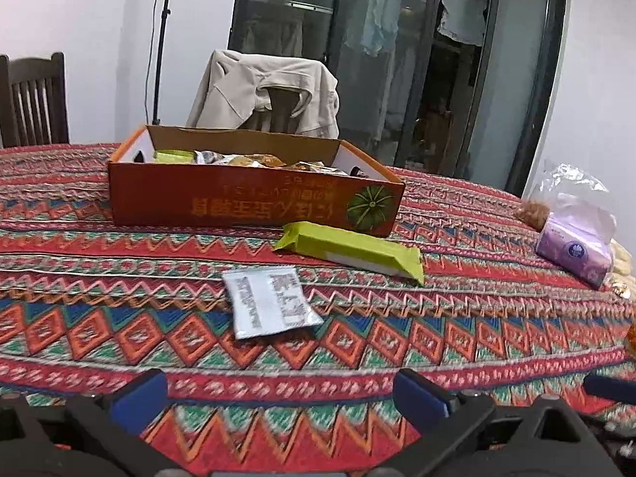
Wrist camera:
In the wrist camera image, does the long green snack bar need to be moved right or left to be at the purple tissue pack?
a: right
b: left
a: right
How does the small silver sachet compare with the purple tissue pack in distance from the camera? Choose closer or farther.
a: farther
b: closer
b: closer
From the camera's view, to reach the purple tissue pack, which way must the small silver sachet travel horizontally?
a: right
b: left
a: right
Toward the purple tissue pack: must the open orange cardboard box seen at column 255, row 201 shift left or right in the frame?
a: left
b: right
b: right
